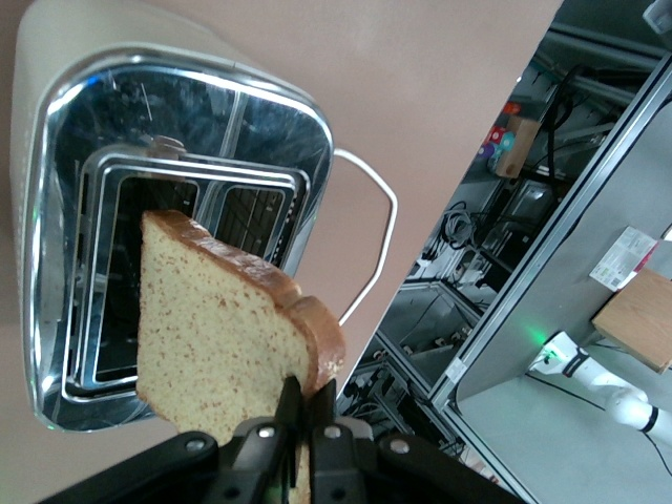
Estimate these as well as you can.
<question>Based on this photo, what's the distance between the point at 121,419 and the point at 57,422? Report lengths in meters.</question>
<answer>0.038m</answer>
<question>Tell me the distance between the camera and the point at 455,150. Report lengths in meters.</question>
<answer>0.608m</answer>
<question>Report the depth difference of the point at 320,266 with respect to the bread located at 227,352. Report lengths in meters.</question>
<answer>0.416m</answer>
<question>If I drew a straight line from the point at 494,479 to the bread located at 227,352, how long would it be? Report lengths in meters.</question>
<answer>1.530m</answer>
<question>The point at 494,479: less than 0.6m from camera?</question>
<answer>No</answer>
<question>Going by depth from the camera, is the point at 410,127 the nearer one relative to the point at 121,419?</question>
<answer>No</answer>
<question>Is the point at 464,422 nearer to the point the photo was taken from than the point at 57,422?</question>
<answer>No</answer>
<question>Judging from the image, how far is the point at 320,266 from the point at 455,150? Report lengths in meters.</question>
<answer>0.265m</answer>
